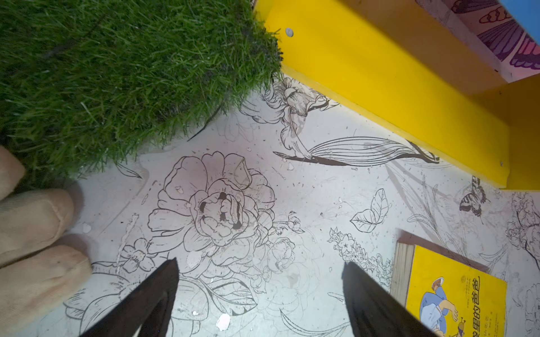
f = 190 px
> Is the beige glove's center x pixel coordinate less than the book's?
Yes
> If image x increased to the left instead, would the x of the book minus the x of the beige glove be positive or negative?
Negative
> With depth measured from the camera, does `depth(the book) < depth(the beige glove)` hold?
No
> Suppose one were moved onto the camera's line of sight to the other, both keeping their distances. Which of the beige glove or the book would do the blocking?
The beige glove
